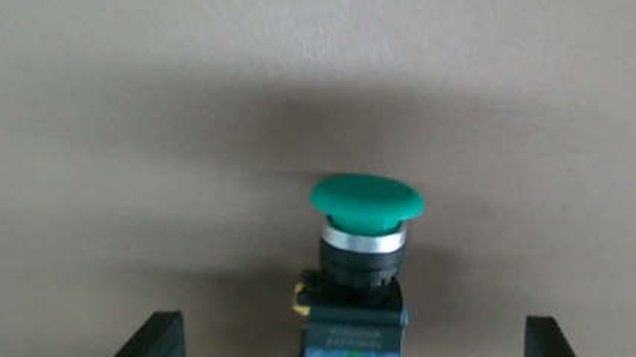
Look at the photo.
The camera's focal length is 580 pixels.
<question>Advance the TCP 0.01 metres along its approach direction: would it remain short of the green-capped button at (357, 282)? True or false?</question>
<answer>True</answer>
